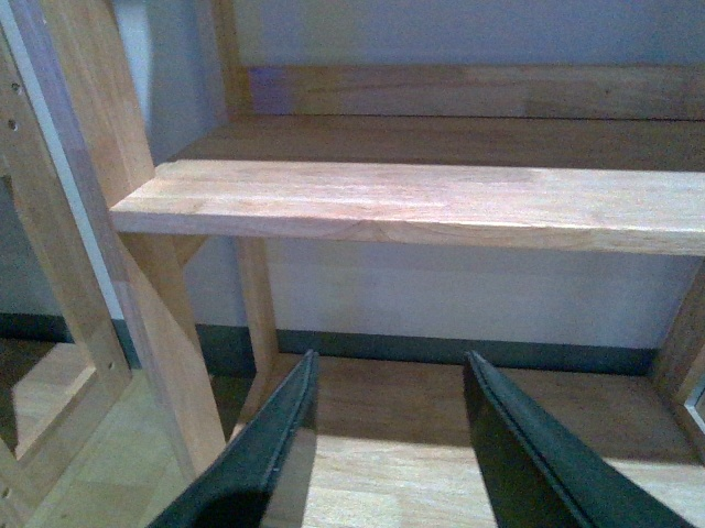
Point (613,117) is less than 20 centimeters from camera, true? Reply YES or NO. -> NO.
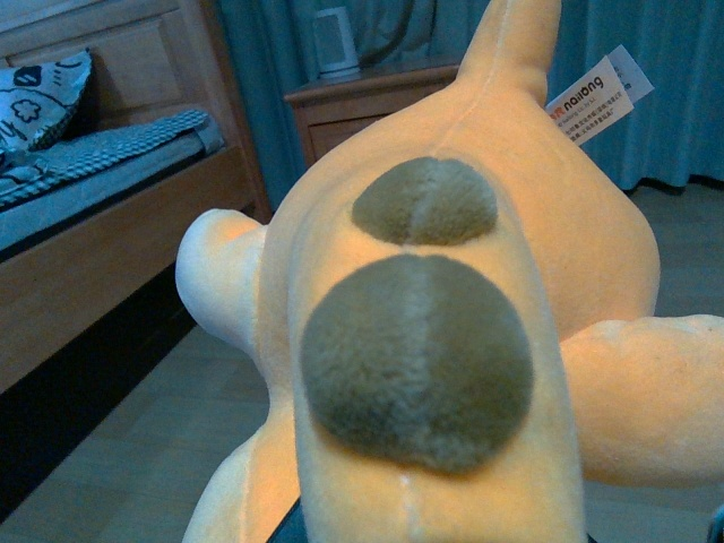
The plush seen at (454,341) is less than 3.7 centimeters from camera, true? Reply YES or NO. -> NO.
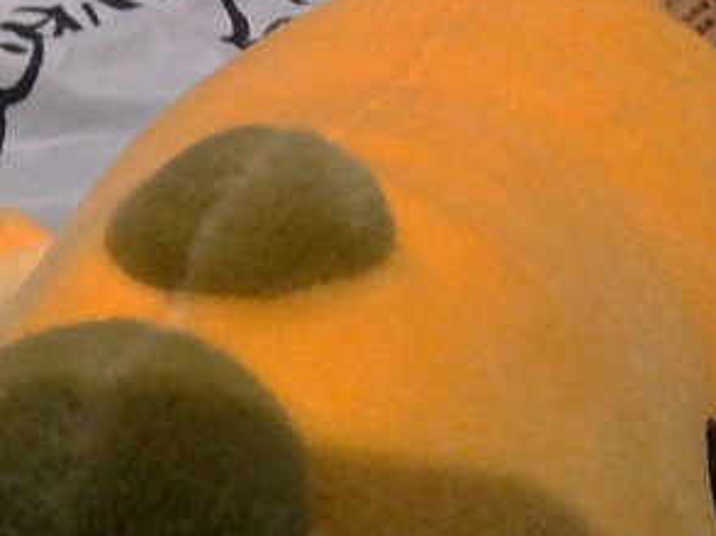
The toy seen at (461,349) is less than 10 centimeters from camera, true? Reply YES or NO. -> YES.
